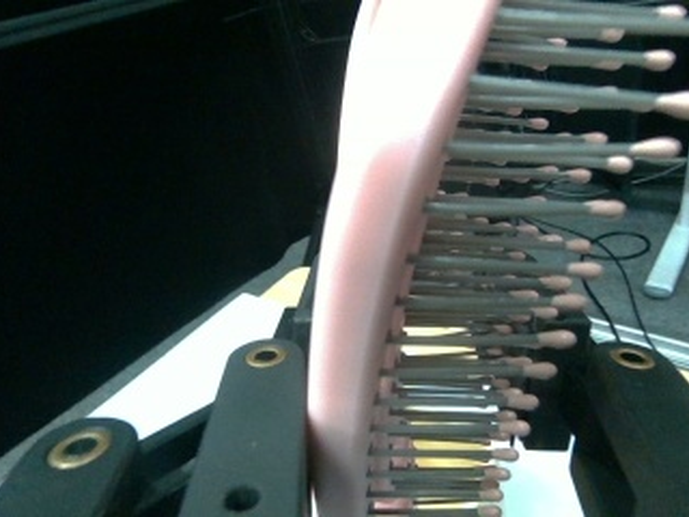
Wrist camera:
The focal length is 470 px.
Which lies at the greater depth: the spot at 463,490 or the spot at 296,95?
The spot at 296,95
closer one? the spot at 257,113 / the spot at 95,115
The spot at 95,115
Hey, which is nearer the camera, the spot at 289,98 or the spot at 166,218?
The spot at 166,218
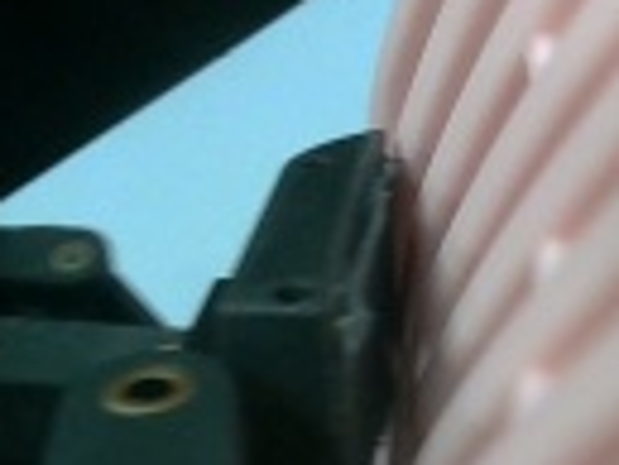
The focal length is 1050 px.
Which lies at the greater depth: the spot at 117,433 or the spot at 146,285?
The spot at 146,285
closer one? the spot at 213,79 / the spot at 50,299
The spot at 50,299
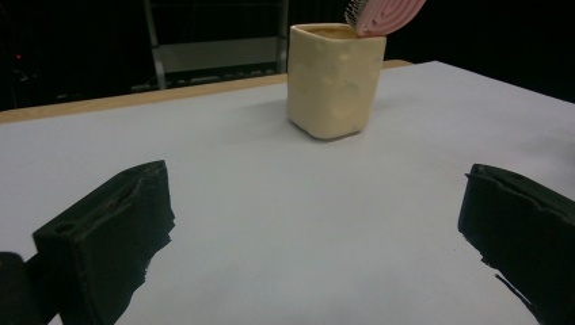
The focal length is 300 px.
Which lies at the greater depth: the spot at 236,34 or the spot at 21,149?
The spot at 236,34
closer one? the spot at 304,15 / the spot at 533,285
The spot at 533,285
